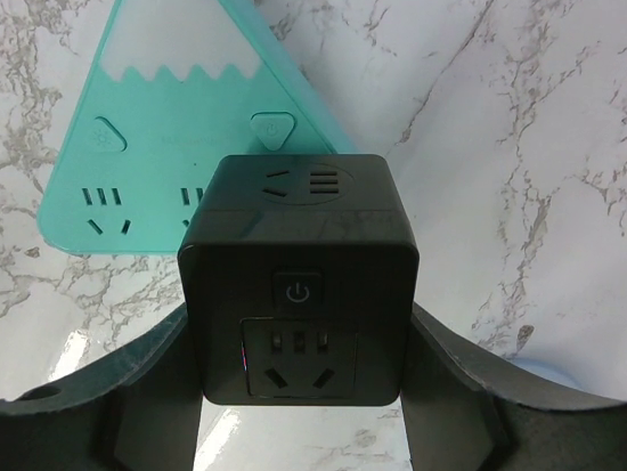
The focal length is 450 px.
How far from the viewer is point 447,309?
0.228m

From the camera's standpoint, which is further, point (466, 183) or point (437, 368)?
point (466, 183)

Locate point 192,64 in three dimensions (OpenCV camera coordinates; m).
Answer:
(-0.039, -0.055, 0.145)

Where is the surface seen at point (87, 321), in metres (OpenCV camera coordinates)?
(-0.124, 0.047, 0.242)

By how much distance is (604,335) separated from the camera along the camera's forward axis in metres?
0.228

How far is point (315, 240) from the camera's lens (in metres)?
0.103

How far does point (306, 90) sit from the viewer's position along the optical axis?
154mm

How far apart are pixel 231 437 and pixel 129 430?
0.670 feet

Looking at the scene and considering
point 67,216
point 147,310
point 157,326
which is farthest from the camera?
point 147,310

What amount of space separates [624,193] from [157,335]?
21.0 centimetres

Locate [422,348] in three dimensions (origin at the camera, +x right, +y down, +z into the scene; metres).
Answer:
(0.026, 0.027, 0.106)

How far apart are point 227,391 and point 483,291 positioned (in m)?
0.147

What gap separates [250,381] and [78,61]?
16.6 cm

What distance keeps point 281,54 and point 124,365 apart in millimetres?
114

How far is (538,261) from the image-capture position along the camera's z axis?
0.217 m

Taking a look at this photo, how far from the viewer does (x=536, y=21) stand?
0.185 meters

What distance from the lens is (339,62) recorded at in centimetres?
19.3

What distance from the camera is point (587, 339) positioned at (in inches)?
9.01

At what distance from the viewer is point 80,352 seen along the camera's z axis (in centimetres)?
24.9

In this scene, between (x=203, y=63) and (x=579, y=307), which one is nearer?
(x=203, y=63)

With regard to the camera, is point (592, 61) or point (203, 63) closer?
point (203, 63)

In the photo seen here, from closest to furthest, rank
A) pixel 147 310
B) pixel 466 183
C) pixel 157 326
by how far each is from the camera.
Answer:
pixel 157 326 → pixel 466 183 → pixel 147 310

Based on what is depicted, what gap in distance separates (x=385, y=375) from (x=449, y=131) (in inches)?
4.79
